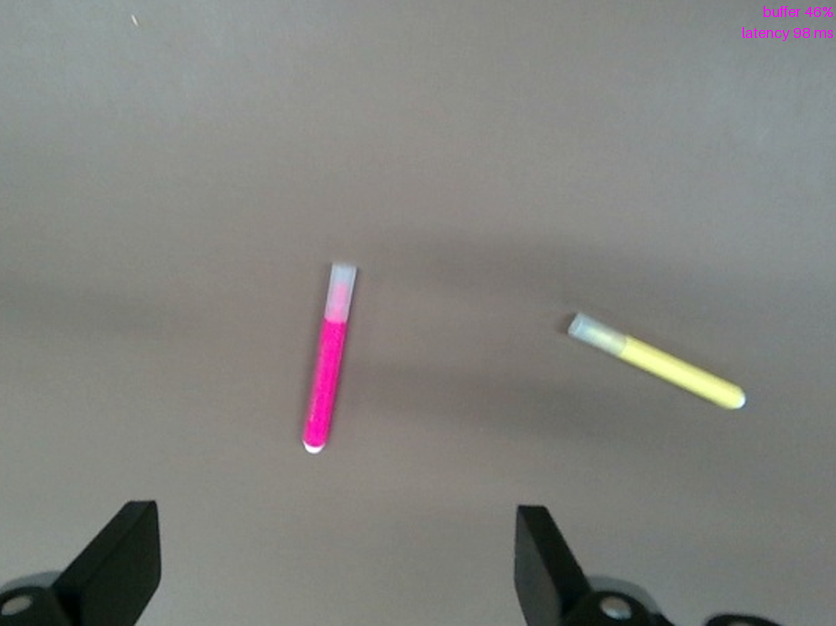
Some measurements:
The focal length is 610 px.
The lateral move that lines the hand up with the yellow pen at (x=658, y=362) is 8 in to the right.
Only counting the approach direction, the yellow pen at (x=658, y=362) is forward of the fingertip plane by 9 in.
